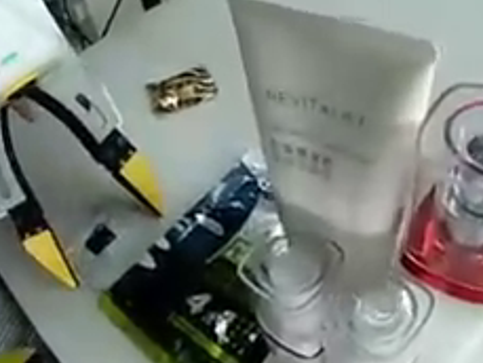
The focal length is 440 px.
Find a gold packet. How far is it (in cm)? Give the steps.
Position in the image: (190, 87)
Edge pixels: (150, 102), (212, 80)
Span in pixels = √((212 − 150)² + (102 − 80)²) = 66 px
Real span ≈ 6.3 cm
Depth = focal length × real span ÷ span in pixels = 440 × 6.3 ÷ 66 = 42.0 cm
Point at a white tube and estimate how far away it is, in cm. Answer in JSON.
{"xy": [340, 87], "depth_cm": 11.2}
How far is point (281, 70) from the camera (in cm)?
12.0
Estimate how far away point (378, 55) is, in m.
0.10
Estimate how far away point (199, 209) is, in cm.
30.3
